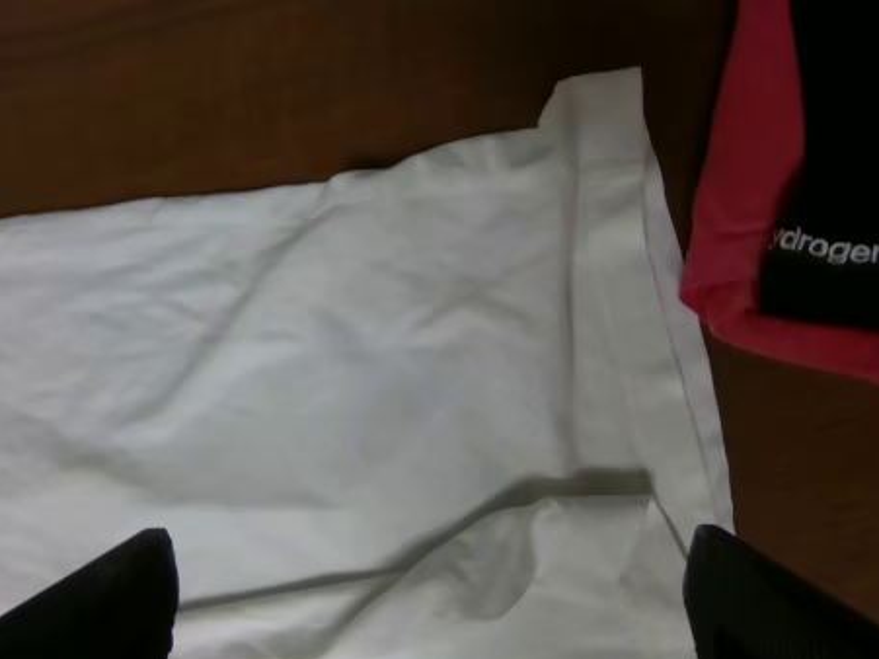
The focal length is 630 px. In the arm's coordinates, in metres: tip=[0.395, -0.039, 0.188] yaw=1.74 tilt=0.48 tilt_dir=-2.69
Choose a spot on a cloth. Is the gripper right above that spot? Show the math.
Cloth: at (273, 371)
Where the gripper would land: (492, 440)
Error right in the image: about -0.105 m
Error up in the image: about 0.031 m
Image right, in the arm's axes = (cos(yaw), sin(yaw)) = (cos(1.74), sin(1.74)) = (-0.168, 0.986)
Image up, in the arm's axes = (-sin(yaw), cos(yaw)) = (-0.986, -0.168)
Move = error right * image right + error up * image up = -0.105 * (-0.168, 0.986) + 0.031 * (-0.986, -0.168) = (-0.013, -0.109) m
New position = tip + move = (0.395, -0.039) + (-0.013, -0.109) = (0.382, -0.148) m
Distance to move = sqrt((-0.013)^2 + (-0.109)^2) = 0.110 m
Lined up (within 0.02 m)? 0.110 >= 0.02, so no
